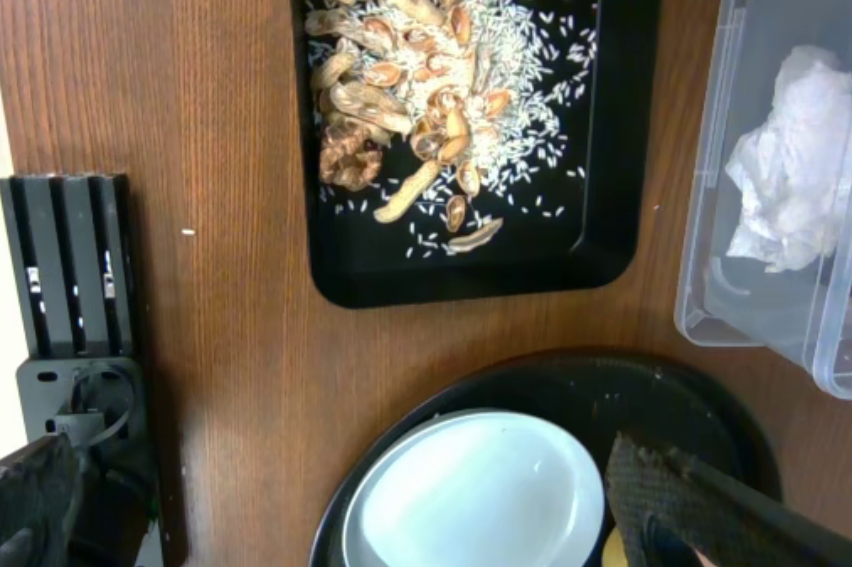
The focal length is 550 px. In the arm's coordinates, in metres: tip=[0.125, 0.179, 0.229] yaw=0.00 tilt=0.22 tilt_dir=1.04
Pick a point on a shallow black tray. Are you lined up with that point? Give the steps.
Shallow black tray: at (569, 251)
Going straight down, the gripper lands at: (300, 219)
Offset right in the picture ≈ 0.171 m
Offset up in the picture ≈ -0.022 m
Picture right, in the arm's axes = (cos(yaw), sin(yaw)) = (cos(0.00), sin(0.00)) = (1.000, 0.000)
Picture up, in the arm's axes = (-sin(yaw), cos(yaw)) = (0.000, 1.000)
Move = offset right × picture right + offset up × picture up = 0.171 × (1.000, 0.000) + (-0.022) × (0.000, 1.000) = (0.171, -0.022) m
New position = tip + move = (0.125, 0.179) + (0.171, -0.022) = (0.296, 0.157) m
Distance to move = √(0.171² + (-0.022)²) = 0.172 m
Lined up (within 0.02 m)? 0.172 ≥ 0.02, so no
